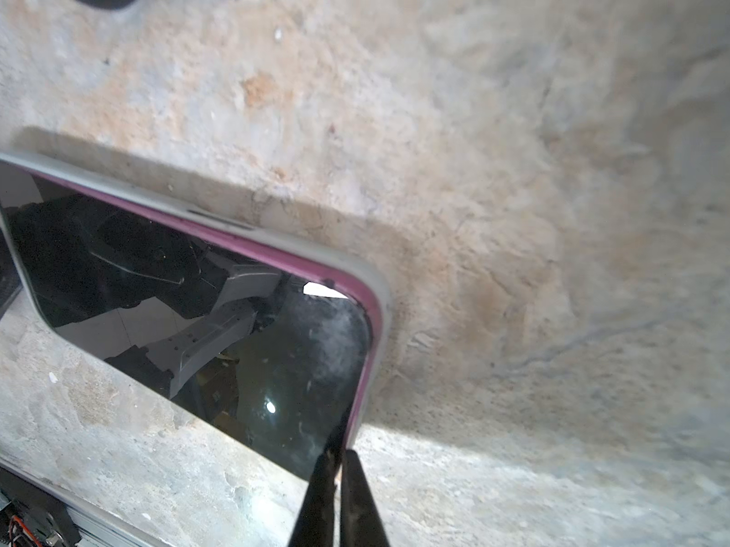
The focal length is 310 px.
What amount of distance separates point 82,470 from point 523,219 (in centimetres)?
30.7

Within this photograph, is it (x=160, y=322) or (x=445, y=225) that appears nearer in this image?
(x=445, y=225)

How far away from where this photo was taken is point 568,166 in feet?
0.220

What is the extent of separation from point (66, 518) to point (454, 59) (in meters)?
0.404

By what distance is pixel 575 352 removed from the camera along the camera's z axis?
0.079 meters

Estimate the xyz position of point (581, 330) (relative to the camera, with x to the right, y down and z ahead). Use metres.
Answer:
(0.049, 0.013, 0.076)

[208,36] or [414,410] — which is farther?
[414,410]

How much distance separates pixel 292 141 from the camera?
0.257 ft

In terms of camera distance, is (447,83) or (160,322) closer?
(447,83)

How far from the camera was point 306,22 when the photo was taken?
6.9cm

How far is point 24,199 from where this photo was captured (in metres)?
0.090

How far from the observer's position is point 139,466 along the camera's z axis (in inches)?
6.48

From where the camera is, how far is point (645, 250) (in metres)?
0.069

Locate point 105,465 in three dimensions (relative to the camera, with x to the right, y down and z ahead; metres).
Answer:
(-0.175, 0.120, 0.179)

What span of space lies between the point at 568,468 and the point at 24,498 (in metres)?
0.403

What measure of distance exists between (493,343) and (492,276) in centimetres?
1.7

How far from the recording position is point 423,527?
0.114 meters
